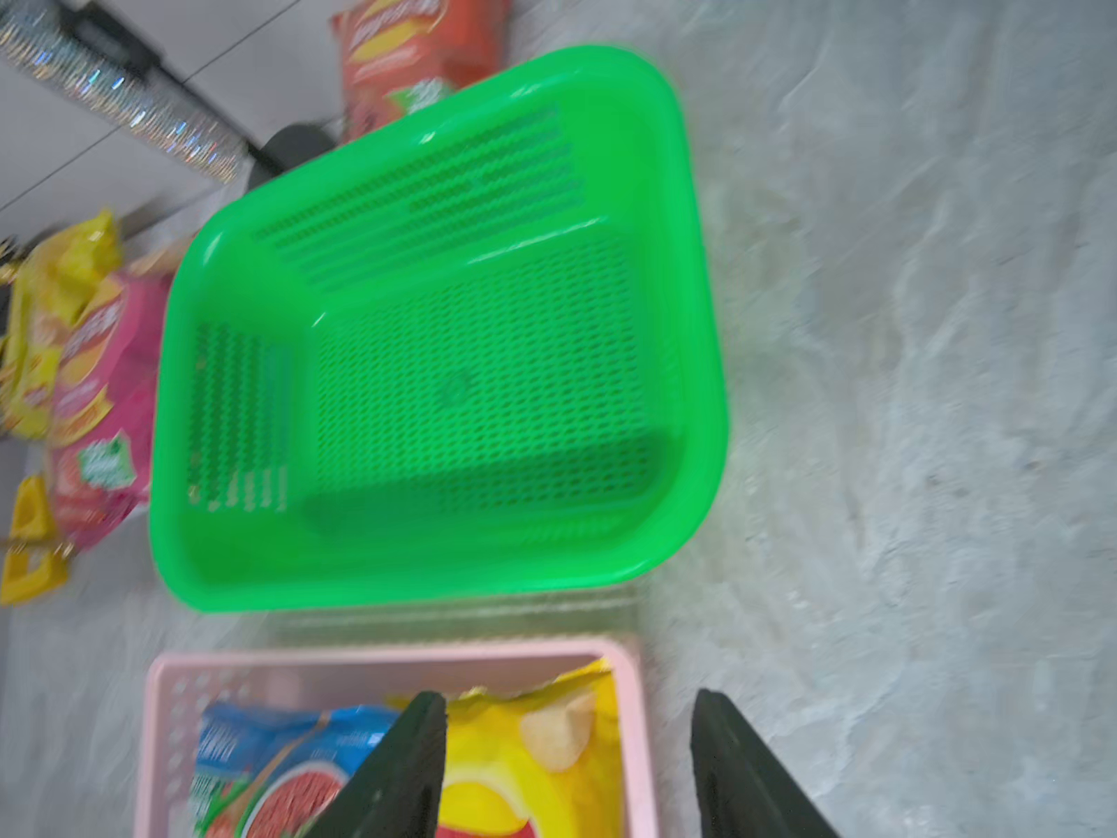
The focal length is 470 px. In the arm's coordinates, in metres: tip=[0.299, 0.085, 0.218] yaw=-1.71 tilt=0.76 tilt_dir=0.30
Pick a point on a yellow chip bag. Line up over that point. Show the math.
Yellow chip bag: at (535, 746)
Spot straight below the gripper: (696, 605)
Error right in the image ~ -0.082 m
Error up in the image ~ -0.067 m
Image right, in the arm's axes = (cos(yaw), sin(yaw)) = (cos(-1.71), sin(-1.71)) = (-0.139, -0.990)
Image up, in the arm's axes = (-sin(yaw), cos(yaw)) = (0.990, -0.139)
Move = error right * image right + error up * image up = -0.082 * (-0.139, -0.990) + (-0.067) * (0.990, -0.139) = (-0.055, 0.090) m
New position = tip + move = (0.299, 0.085) + (-0.055, 0.090) = (0.244, 0.175) m
Distance to move = sqrt((-0.055)**2 + 0.090**2) = 0.105 m
Lined up already (within 0.02 m)? 0.105 >= 0.02, so no
